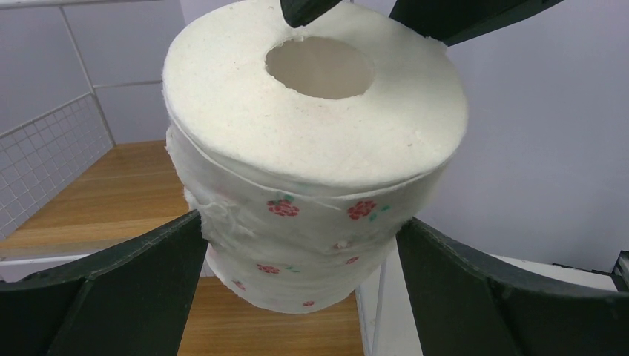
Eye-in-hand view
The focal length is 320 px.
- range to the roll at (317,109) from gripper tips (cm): 7
